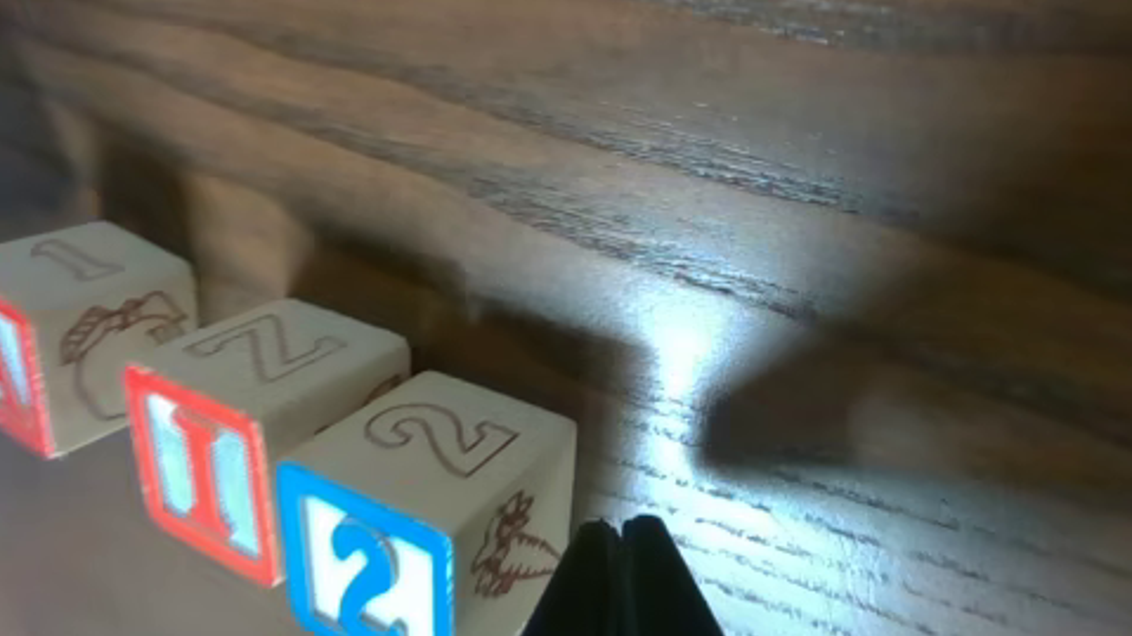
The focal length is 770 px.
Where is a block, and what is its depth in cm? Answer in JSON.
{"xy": [62, 301], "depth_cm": 12.5}
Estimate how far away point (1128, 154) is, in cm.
7.0
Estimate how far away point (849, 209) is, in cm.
8.3
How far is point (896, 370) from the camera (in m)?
0.086
